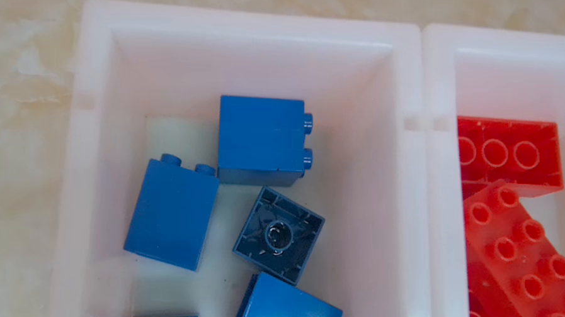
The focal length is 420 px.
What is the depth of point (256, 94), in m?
0.19
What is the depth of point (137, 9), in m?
0.14
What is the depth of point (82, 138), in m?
0.14
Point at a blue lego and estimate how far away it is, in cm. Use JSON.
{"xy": [173, 210], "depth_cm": 17.9}
